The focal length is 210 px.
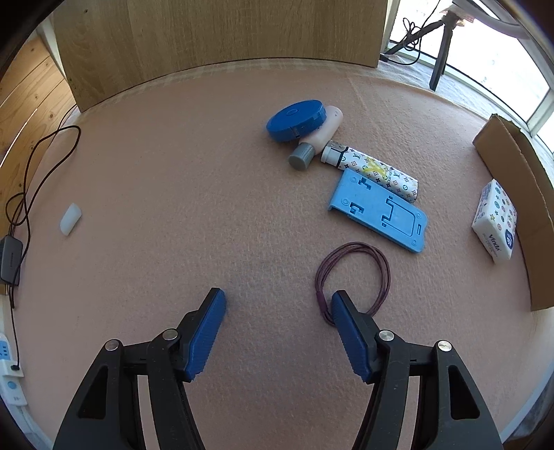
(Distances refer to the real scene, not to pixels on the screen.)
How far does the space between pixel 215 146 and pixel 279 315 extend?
0.144 metres

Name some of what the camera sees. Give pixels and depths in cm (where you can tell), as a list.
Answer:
- light blue phone stand (379, 207): 13.9 cm
- patterned white tube (377, 172): 14.5 cm
- grey cap (302, 157): 14.4 cm
- cardboard box (519, 193)
- tissue pack (495, 221)
- power strip (8, 367)

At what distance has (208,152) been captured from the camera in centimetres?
16.4

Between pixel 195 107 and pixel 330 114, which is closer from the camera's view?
pixel 330 114

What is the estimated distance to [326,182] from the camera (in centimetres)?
15.3

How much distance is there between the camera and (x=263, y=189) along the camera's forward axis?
150 mm

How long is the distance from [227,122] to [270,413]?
23.6 centimetres

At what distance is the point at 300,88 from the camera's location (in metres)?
0.201

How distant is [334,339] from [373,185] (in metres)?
0.110

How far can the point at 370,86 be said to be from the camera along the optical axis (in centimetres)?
21.1

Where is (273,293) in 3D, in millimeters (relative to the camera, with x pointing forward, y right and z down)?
(126, -3, 34)

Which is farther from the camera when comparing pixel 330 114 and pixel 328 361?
pixel 330 114

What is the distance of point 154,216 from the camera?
0.144 meters

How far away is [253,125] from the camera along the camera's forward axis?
176 mm

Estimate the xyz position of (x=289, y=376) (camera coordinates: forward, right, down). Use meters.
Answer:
(0.108, 0.007, 0.084)

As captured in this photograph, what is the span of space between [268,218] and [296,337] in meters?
0.078

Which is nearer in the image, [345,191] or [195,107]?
[345,191]

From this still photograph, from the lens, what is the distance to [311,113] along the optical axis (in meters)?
0.140
